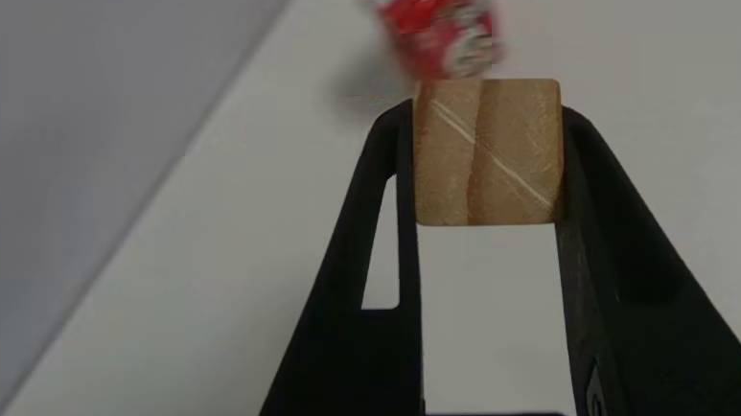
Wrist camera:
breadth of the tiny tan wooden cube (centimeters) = 2.2
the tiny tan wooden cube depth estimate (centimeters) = 9.1
